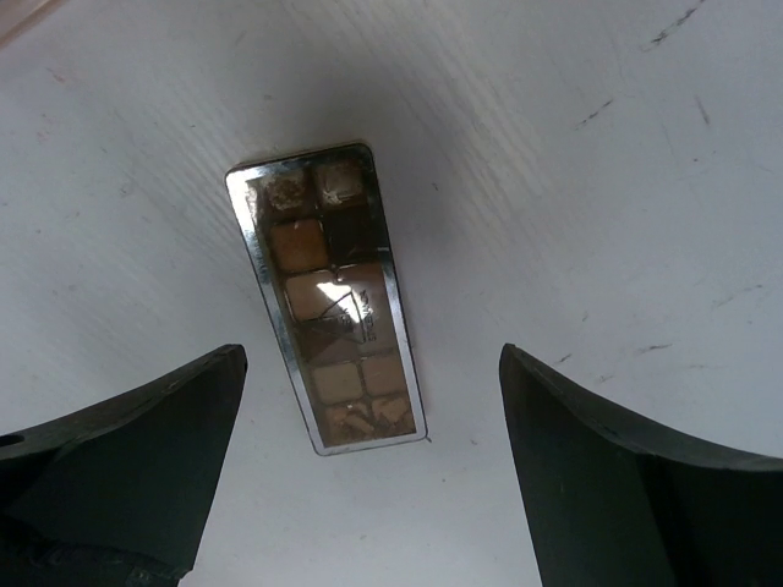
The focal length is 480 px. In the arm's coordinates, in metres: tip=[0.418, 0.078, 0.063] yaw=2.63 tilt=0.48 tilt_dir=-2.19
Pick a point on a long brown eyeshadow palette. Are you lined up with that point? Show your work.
Long brown eyeshadow palette: at (328, 300)
Where the gripper would land: (370, 301)
Gap right in the picture ≈ -0.017 m
Gap up in the picture ≈ 0.001 m
Picture right, in the arm's axes = (cos(yaw), sin(yaw)) = (cos(2.63), sin(2.63)) = (-0.872, 0.490)
Picture up, in the arm's axes = (-sin(yaw), cos(yaw)) = (-0.490, -0.872)
Move = gap right · picture right + gap up · picture up = -0.017 · (-0.872, 0.490) + 0.001 · (-0.490, -0.872) = (0.014, -0.009) m
Target = tip + move = (0.418, 0.078) + (0.014, -0.009) = (0.432, 0.069) m
Length of the move = √(0.014² + (-0.009)²) = 0.017 m
Lined up (within 0.02 m)? 0.017 < 0.02, so yes
